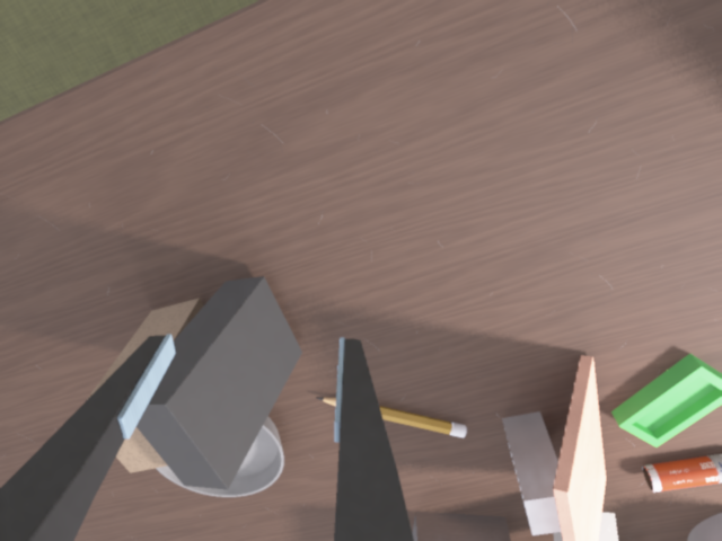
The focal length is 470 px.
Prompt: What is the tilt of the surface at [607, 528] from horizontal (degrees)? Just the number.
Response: 55

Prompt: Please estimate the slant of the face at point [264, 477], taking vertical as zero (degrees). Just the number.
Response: 23

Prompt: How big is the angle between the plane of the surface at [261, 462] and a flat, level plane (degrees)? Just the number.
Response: 1

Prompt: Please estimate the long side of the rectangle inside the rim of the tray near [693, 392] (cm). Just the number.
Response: 6.2

